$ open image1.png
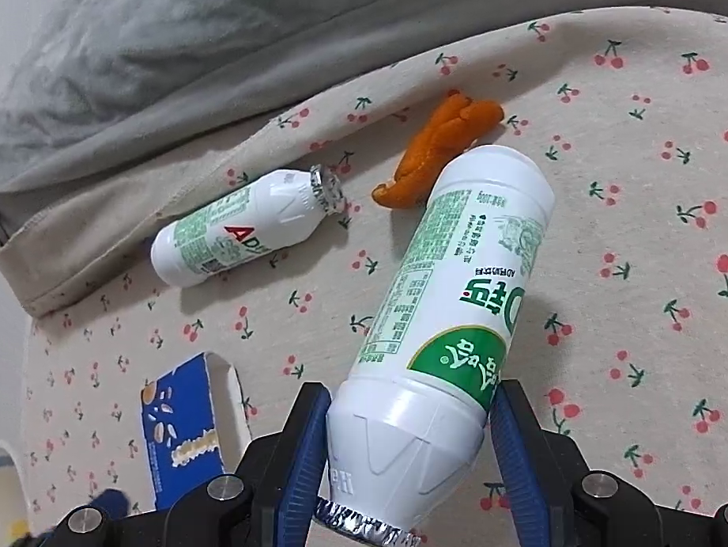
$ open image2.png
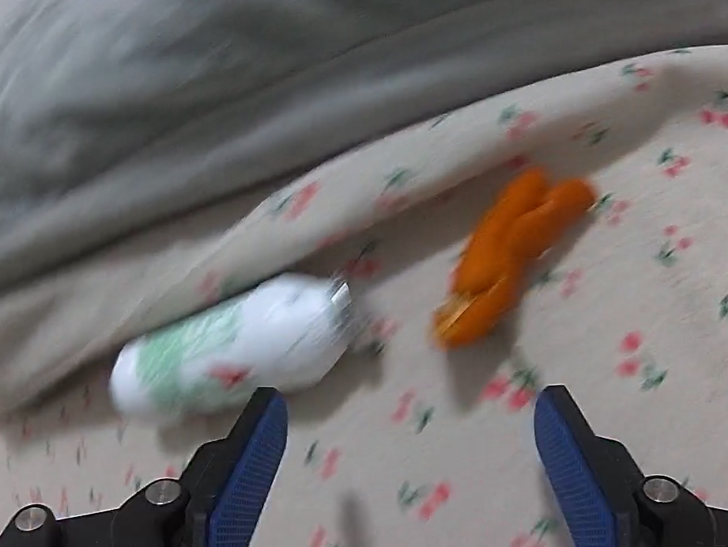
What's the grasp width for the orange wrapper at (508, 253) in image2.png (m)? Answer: 0.021 metres
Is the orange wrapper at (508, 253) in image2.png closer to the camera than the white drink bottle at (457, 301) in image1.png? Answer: No
